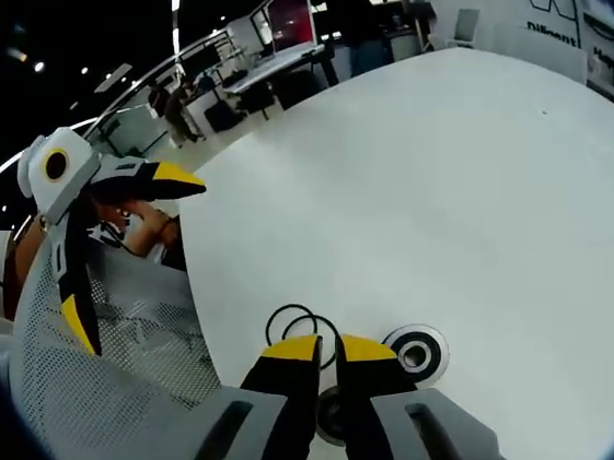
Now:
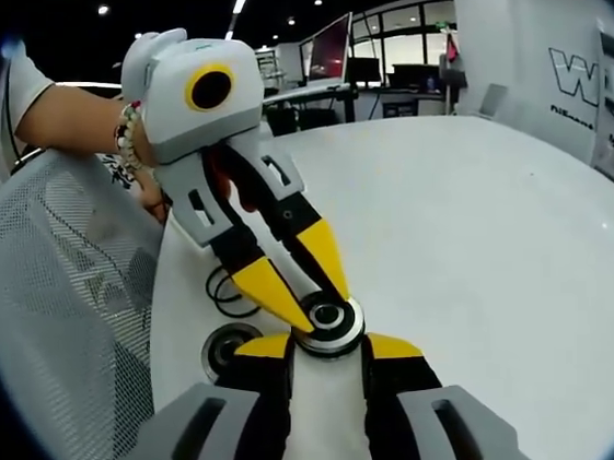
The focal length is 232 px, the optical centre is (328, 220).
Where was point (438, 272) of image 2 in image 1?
[496, 262]
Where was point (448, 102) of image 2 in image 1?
[420, 34]
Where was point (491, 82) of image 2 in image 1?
[460, 8]
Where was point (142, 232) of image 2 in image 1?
[166, 290]
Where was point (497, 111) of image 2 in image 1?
[474, 36]
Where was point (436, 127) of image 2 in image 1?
[426, 69]
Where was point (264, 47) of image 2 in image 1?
[215, 31]
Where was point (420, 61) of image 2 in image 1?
[380, 1]
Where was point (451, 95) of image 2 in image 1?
[421, 27]
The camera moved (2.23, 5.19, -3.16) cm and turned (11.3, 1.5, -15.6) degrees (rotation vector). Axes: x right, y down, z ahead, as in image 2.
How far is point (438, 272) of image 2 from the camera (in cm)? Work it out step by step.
Match in image 1: (496, 262)
Lens distortion: too large to triangulate
Depth by eye ≈ 16.5 cm
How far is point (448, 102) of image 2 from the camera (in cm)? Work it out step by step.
Match in image 1: (420, 34)
Lens distortion: too large to triangulate
Depth by eye ≈ 182.0 cm
